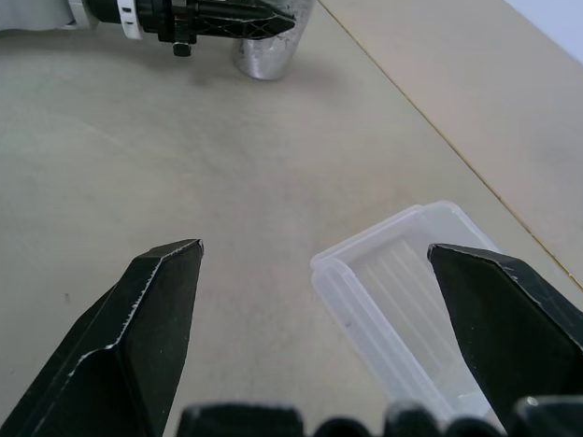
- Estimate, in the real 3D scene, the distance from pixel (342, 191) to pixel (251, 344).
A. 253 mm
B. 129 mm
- B.
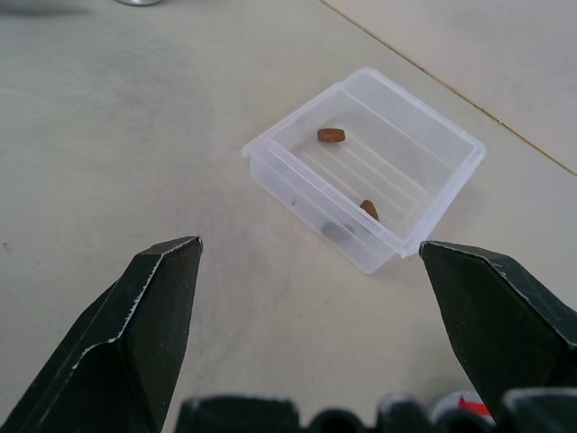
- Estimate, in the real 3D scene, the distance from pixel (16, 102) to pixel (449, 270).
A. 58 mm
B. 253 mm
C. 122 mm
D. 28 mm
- B.
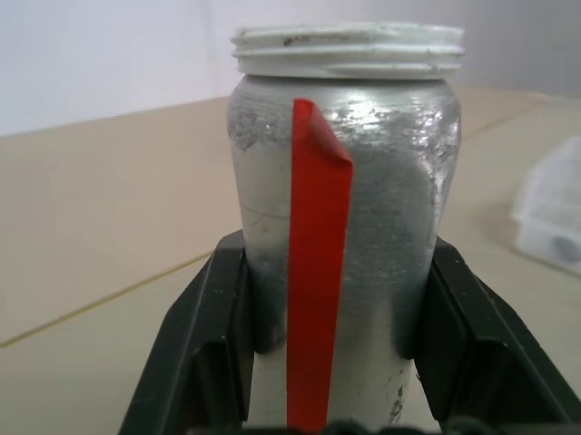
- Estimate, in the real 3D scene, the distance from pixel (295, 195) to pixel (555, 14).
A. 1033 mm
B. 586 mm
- A.
